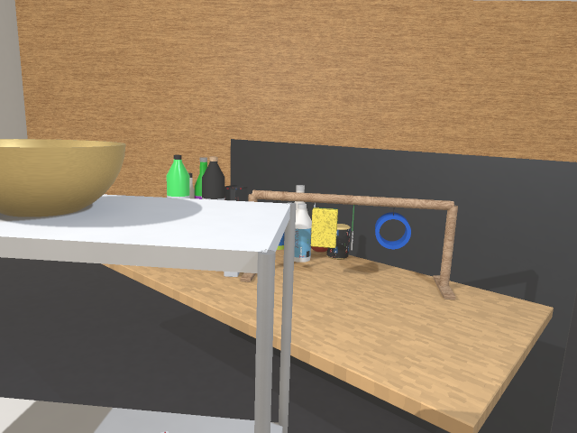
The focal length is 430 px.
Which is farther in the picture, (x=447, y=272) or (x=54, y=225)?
(x=447, y=272)

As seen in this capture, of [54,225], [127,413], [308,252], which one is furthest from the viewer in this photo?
[308,252]

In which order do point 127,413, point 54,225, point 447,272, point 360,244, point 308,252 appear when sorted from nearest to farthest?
point 54,225 < point 127,413 < point 447,272 < point 308,252 < point 360,244

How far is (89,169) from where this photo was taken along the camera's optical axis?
0.362 metres

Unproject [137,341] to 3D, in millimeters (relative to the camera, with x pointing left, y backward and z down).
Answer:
(857, -2435, 708)

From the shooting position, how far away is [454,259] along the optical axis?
1.617 metres

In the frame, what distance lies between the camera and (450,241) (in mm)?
1171

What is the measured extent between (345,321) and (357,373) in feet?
0.688

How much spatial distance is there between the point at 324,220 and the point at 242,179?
1203 millimetres

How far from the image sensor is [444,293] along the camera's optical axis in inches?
45.13

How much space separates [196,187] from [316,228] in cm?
68.8

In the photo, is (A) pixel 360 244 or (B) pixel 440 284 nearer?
(B) pixel 440 284

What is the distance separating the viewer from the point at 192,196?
1770mm

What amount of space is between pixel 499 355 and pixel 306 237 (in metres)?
0.682

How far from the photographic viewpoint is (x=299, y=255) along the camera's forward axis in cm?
140.4

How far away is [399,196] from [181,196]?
86.4 centimetres

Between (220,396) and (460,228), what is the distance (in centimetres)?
128.6

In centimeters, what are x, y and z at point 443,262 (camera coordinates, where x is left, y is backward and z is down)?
(-42.9, -119.1, 12.6)

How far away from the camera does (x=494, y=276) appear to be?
153.1 centimetres

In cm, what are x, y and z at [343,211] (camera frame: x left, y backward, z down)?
(-24.8, -191.8, -2.2)

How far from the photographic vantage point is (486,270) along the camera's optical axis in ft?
5.075

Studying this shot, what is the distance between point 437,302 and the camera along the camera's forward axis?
1115 mm
